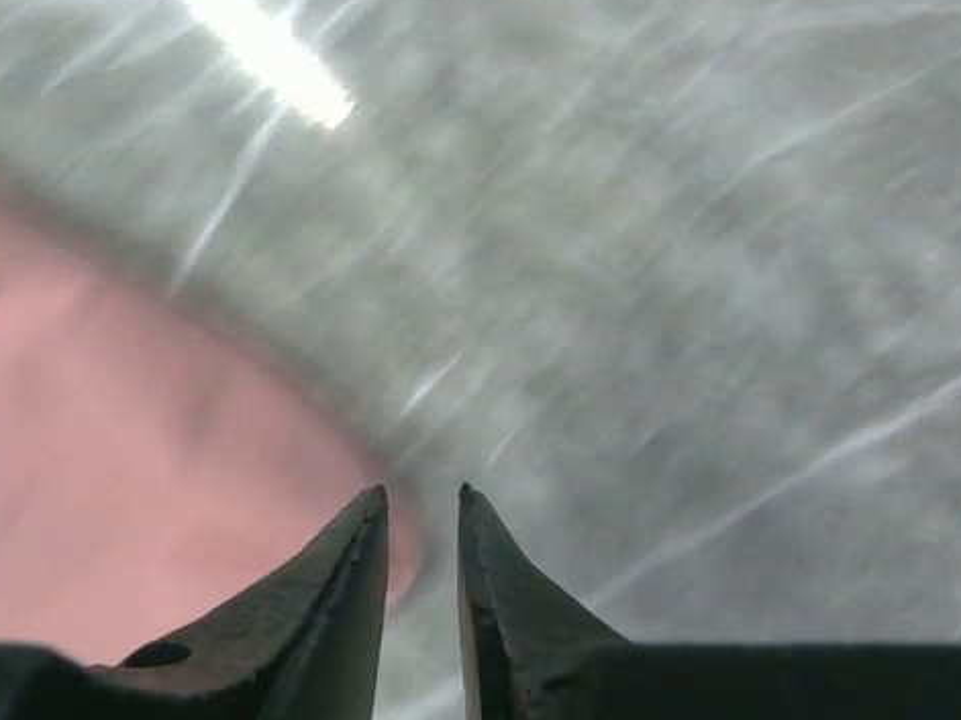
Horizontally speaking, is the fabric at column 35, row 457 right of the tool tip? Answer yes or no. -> No.
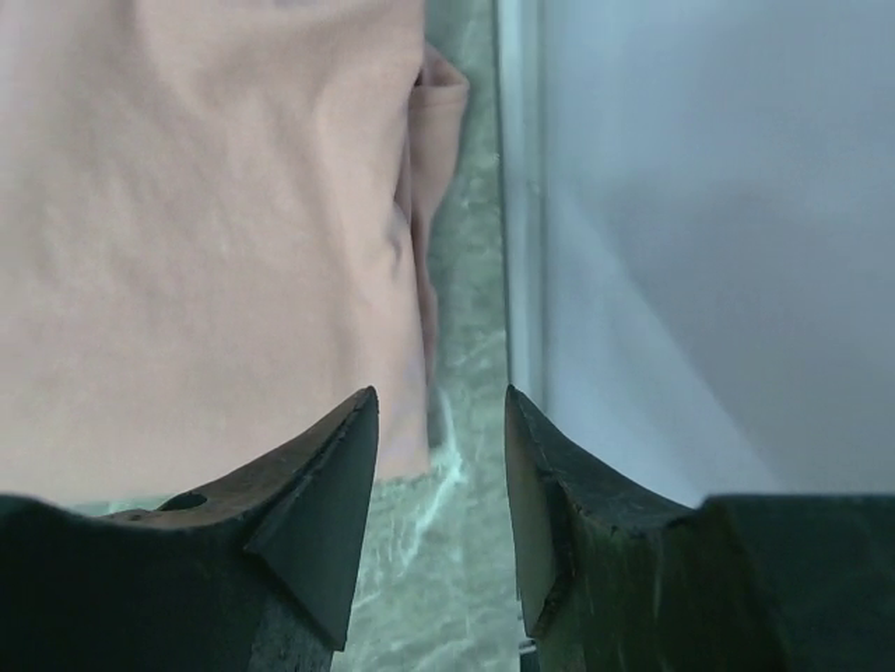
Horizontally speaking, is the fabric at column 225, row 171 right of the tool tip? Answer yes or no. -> No.
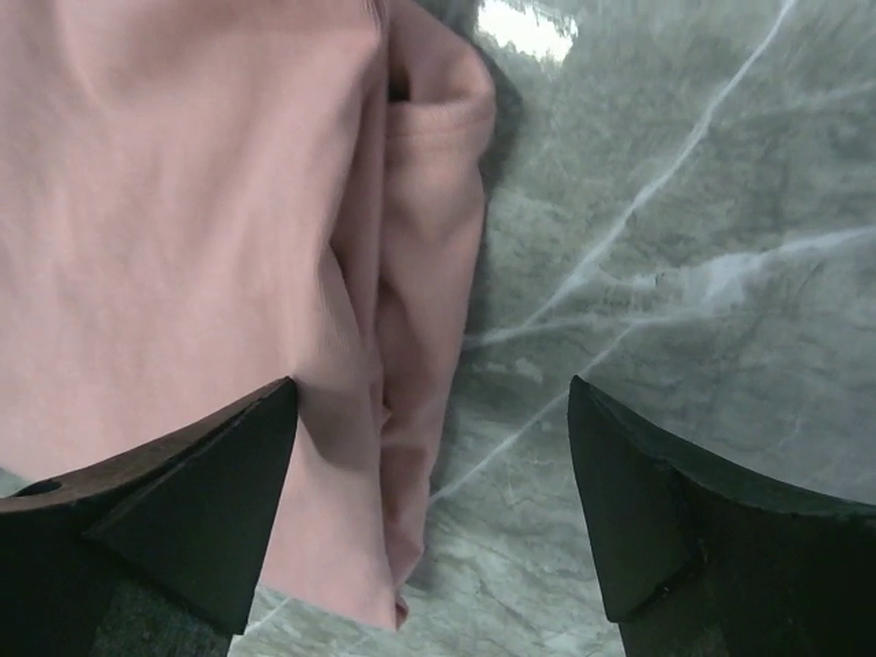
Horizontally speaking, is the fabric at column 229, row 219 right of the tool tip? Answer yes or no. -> No.
